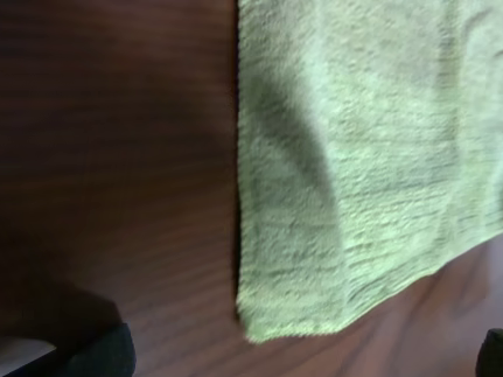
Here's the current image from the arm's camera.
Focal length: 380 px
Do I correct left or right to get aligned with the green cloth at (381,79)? Right, as far as I can tell.
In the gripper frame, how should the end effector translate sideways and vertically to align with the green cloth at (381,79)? Shift 3.5 cm to the right and 5.1 cm up.
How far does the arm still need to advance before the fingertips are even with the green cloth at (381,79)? About 10.3 cm along the axis.
